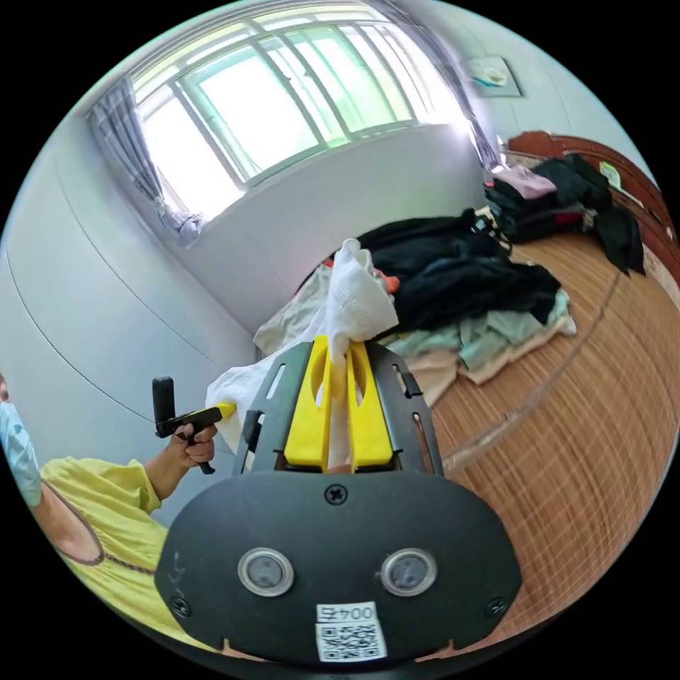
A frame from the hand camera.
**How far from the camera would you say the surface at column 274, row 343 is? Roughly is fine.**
88 centimeters

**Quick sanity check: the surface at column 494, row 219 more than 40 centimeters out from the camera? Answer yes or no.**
yes

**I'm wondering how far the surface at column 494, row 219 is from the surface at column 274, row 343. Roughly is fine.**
143 centimeters

